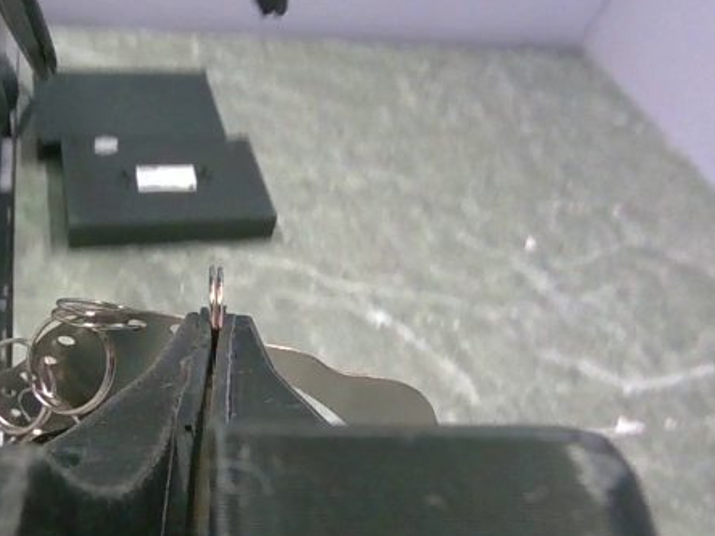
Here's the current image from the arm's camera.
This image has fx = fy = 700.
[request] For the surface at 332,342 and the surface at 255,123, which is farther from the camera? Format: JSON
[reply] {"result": "surface at 255,123"}
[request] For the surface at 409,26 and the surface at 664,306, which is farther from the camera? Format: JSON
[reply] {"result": "surface at 409,26"}
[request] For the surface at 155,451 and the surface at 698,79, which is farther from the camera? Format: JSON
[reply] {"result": "surface at 698,79"}
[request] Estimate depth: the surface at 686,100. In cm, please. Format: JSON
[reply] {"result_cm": 83.0}
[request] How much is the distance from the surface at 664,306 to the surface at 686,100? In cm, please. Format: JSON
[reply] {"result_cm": 30.9}
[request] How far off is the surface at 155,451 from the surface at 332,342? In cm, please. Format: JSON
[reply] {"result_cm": 43.2}
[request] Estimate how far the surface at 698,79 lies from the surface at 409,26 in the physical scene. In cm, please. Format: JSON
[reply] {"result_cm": 32.0}
